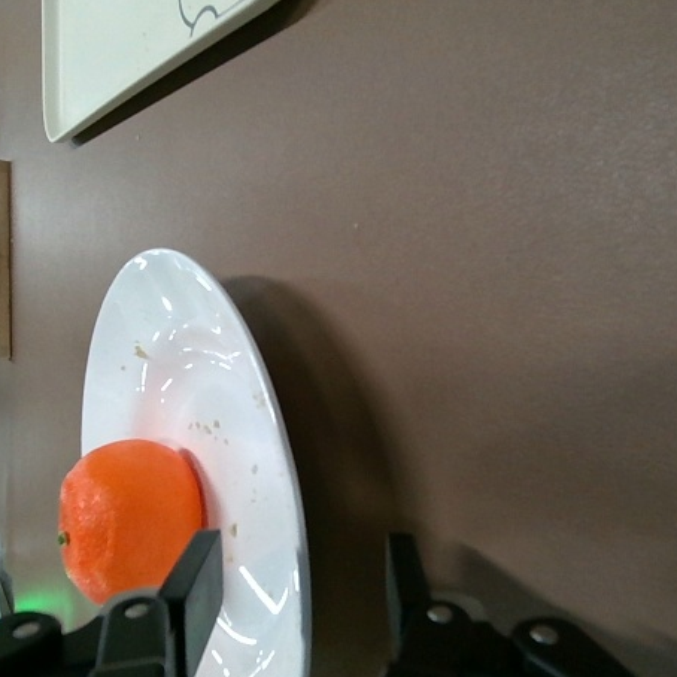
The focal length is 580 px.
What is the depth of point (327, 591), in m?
0.206
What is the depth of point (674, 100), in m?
0.114
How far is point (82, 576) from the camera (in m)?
0.248
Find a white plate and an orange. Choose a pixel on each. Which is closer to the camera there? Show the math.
White plate: at (176, 378), depth ~ 28.3 cm
Orange: at (133, 501), depth ~ 25.1 cm
Depths: 25.1 < 28.3
Closer to the camera: orange
